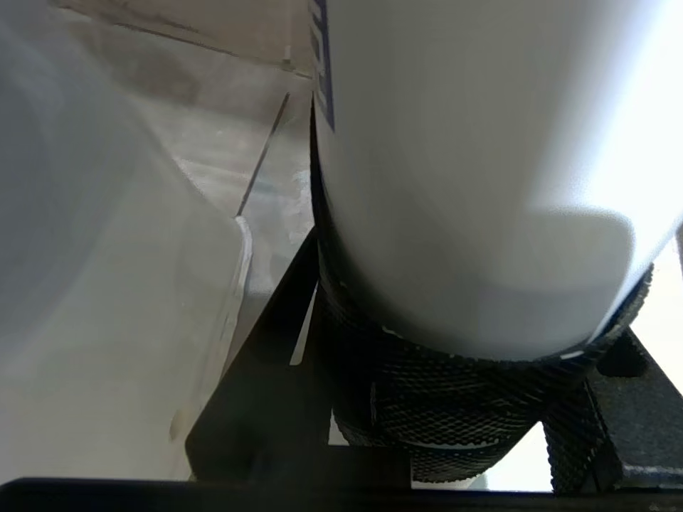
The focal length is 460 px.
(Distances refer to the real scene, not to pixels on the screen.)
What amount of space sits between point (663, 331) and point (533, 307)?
329mm

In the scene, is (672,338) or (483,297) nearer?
(483,297)

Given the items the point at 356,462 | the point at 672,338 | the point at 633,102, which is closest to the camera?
the point at 633,102

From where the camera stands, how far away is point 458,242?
56 mm

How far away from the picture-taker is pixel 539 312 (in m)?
0.06

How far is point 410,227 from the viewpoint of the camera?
0.06m

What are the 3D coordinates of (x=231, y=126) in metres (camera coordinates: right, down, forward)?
(-0.083, -0.098, 0.353)

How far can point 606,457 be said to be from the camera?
0.07 m

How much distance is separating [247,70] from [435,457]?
36.4cm

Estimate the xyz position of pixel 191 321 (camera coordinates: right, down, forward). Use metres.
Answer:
(-0.083, 0.036, 0.261)

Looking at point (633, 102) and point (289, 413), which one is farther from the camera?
point (289, 413)

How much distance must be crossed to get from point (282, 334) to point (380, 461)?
0.03 metres

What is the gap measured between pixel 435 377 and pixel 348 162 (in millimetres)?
36

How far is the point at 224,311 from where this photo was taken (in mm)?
278

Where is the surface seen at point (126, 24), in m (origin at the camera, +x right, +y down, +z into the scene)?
(-0.174, -0.189, 0.388)

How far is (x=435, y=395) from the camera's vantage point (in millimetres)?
75

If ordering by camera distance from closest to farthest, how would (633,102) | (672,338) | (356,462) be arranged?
(633,102), (356,462), (672,338)

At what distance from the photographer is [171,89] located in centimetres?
36.3

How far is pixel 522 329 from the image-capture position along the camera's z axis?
6.4cm

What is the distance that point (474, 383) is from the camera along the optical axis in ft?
0.23

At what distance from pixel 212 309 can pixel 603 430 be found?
0.772 ft

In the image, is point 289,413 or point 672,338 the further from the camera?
point 672,338

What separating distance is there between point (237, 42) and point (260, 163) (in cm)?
11.6
